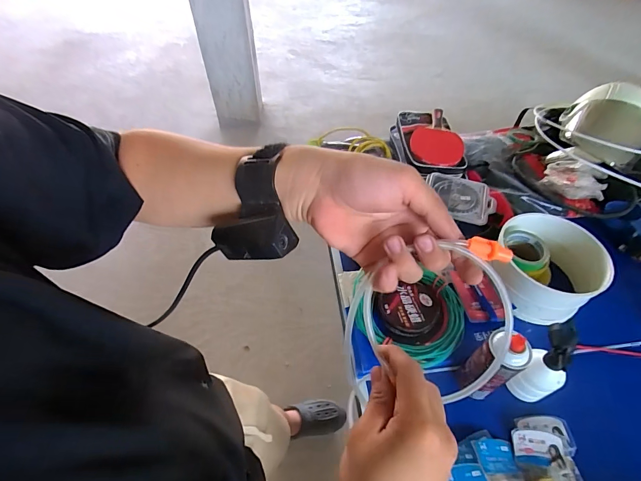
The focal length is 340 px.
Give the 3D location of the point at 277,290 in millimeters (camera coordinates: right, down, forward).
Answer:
(-201, 235, 1610)

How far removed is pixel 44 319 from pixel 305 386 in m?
1.27

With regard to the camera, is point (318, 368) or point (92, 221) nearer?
point (92, 221)

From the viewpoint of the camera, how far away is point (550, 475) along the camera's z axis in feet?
1.74

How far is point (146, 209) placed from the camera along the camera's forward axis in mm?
332

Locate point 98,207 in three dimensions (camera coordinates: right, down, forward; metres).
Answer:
(-0.207, -0.031, 0.320)

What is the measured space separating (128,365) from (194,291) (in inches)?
52.92

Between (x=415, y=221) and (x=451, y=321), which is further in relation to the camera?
(x=451, y=321)

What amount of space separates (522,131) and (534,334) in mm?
736

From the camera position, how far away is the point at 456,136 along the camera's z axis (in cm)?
100.2

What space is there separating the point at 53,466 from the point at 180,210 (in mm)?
202

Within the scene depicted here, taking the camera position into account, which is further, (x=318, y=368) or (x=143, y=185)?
(x=318, y=368)

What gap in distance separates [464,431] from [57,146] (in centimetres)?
70.1

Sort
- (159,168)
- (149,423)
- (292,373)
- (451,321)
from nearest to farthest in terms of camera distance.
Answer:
(149,423) → (159,168) → (451,321) → (292,373)

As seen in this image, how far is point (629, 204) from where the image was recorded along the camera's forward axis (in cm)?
89.2

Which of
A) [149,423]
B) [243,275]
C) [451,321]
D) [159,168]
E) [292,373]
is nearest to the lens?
[149,423]

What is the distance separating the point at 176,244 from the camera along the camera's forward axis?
1839 mm

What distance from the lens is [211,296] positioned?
1575 mm

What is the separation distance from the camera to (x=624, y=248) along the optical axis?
2.808 ft

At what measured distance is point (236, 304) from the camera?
1.57 m

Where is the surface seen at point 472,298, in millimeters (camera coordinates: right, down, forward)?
(323, 123, 726)

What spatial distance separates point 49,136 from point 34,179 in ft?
0.13

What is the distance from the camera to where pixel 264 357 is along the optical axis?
1462 millimetres
